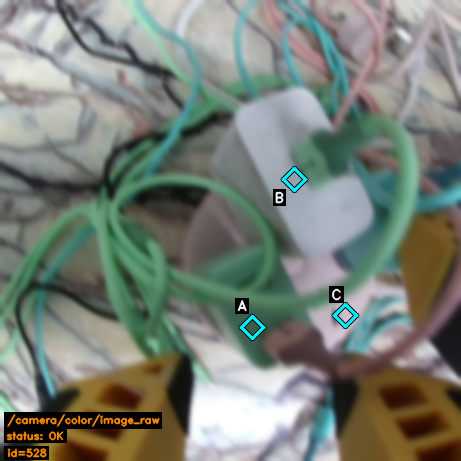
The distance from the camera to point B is 10.5 centimeters.
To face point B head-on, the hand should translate 1.6 centimeters to the right and 4.0 centimeters up.
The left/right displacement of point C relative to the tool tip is 4.8 centimeters to the right.
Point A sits 1.1 centimeters from the gripper's fingertips.
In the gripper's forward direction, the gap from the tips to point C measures 5.4 centimeters.
